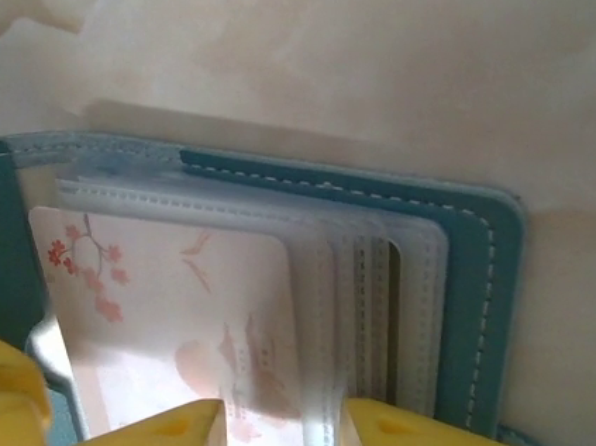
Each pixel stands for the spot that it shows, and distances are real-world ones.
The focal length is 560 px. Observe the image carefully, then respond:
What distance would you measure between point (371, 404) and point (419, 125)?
4.3 centimetres

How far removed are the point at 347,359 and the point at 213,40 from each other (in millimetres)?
57

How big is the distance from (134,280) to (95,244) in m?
0.01

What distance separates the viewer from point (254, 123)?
0.09 metres

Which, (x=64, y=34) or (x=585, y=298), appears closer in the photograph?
(x=585, y=298)

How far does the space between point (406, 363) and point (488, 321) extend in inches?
0.59

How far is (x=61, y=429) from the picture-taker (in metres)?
0.13

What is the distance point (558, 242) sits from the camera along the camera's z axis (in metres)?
0.07

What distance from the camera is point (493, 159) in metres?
0.07

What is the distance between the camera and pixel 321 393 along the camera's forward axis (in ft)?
0.32

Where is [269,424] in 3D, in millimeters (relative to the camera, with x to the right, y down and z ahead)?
(-5, 38, 105)

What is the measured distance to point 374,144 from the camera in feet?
0.27

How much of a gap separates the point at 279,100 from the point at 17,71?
0.07m

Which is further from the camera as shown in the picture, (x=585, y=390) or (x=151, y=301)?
(x=151, y=301)

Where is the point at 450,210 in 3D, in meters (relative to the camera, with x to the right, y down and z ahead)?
(0.021, -0.002, 0.079)

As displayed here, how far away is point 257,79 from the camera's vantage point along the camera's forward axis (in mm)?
88

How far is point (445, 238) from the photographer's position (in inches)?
3.14

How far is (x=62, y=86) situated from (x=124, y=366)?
0.06 m

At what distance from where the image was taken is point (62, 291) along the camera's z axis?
0.11 meters

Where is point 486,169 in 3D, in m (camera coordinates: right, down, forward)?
(0.026, -0.007, 0.076)

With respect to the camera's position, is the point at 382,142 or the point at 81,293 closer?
the point at 382,142
